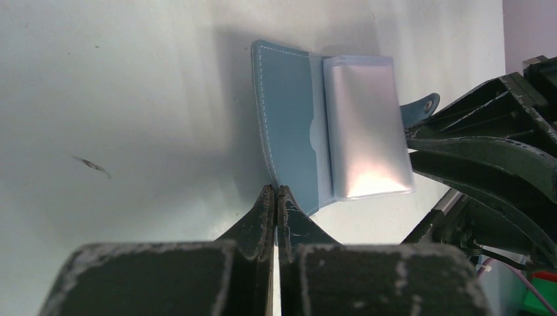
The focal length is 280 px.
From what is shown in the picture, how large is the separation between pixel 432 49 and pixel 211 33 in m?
0.259

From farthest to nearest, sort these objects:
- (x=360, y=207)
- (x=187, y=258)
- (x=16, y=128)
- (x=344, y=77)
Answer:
(x=360, y=207) > (x=344, y=77) > (x=16, y=128) > (x=187, y=258)

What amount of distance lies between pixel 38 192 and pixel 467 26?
18.10 inches

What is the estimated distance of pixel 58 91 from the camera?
0.349 ft

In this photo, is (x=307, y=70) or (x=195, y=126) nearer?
(x=195, y=126)

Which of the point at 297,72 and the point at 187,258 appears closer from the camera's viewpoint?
the point at 187,258

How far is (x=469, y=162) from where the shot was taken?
194mm

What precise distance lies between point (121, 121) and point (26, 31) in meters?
0.042

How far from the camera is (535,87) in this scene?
0.169 m

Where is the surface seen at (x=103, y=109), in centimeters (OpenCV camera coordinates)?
(-7.3, -2.0, 11.6)

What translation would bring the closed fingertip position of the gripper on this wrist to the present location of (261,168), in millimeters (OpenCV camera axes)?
(-9, -12, 18)

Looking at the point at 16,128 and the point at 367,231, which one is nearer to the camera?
the point at 16,128

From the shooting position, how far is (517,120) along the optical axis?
16.3 centimetres

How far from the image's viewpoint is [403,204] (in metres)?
0.276

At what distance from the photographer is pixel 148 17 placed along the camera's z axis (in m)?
0.125

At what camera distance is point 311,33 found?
0.188 m

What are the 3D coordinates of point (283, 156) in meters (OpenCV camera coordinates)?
(0.002, -0.002, 0.163)

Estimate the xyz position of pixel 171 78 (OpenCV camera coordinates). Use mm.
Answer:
(-51, -38, 132)

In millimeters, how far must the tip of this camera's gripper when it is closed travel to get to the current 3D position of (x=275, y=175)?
11

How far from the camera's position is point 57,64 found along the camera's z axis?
0.347ft

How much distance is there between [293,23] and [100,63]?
0.373 ft

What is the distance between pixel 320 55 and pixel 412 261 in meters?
0.179

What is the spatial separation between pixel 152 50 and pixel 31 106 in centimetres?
5.1

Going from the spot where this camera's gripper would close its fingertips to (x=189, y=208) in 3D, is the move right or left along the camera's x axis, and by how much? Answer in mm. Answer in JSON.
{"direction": "left", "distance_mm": 43}

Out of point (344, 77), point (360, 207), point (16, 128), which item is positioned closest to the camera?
point (16, 128)

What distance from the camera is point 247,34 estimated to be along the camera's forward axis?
0.157 meters

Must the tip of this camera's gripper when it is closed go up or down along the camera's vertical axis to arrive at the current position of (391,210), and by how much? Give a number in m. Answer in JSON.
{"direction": "down", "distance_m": 0.031}
